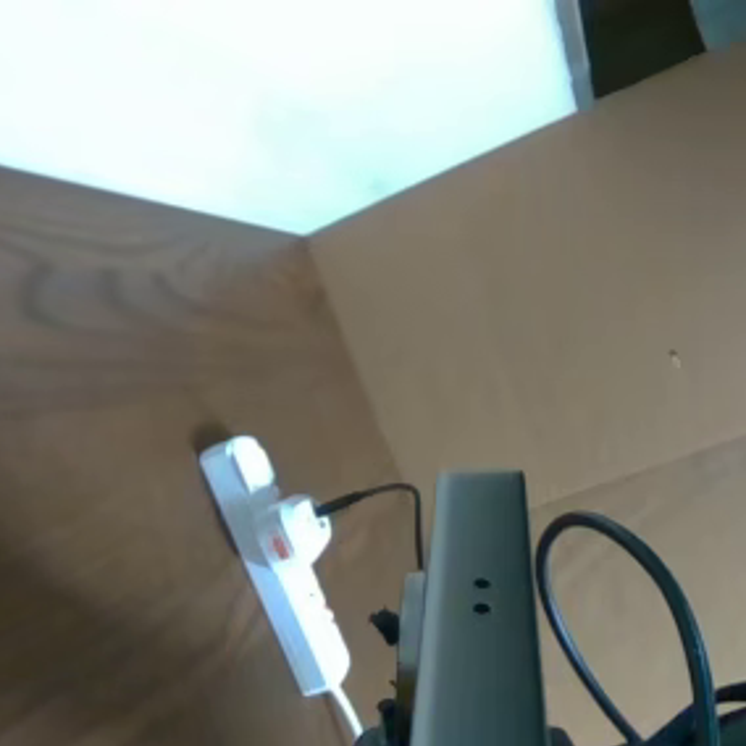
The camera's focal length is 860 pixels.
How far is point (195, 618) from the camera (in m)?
0.563
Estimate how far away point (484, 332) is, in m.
1.006
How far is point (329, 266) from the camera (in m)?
1.028
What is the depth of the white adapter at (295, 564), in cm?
67.9
